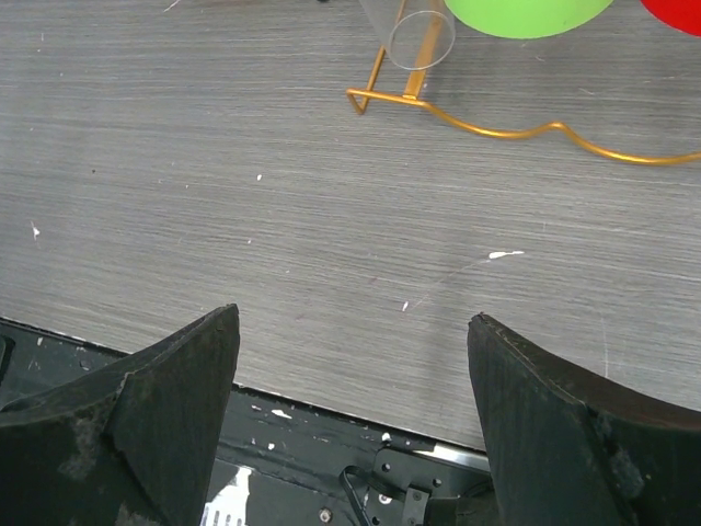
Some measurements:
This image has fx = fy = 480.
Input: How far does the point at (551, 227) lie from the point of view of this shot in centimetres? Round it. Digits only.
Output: 37
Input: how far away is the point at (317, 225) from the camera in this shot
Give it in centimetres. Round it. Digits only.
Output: 43
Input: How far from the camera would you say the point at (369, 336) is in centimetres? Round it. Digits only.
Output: 40
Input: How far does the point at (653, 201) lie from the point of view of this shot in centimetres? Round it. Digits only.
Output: 35
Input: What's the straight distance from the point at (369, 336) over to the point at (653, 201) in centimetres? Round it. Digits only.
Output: 24
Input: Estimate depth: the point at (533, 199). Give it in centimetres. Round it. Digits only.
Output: 37
